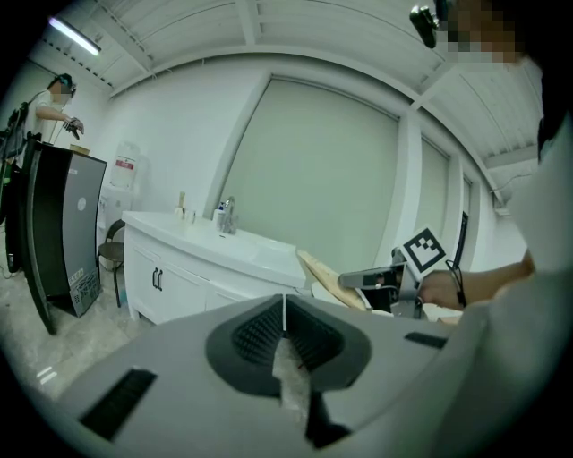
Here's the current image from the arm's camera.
### Relative to the camera, is the spot at [281, 228] nearer than the spot at [186, 222]? Yes or no?
No.

### Depth to the spot at [243, 182], please.
44.0in.

### Length of the straight line joining the spot at [281, 228] and the spot at [263, 107]?
48.8in.

### Report the depth value at the spot at [266, 127].
43.1in.

